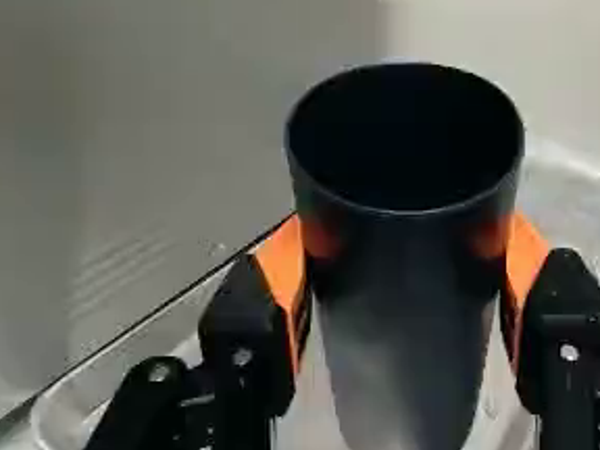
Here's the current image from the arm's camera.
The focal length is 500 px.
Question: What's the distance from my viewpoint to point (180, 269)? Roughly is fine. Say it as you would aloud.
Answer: Thirty-six centimetres.

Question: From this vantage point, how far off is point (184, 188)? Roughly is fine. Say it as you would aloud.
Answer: Thirty-three centimetres.

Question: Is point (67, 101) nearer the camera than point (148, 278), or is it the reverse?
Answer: Point (67, 101).

